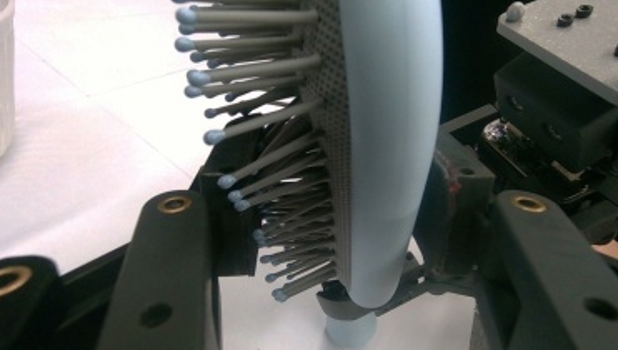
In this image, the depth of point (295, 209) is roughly 90 mm.
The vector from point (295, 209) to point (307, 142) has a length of 18 mm.
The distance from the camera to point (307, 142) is 80 mm.
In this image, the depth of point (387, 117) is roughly 64 mm.
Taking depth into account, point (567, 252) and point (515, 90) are 98 mm apart.
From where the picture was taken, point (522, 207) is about 74 mm away.
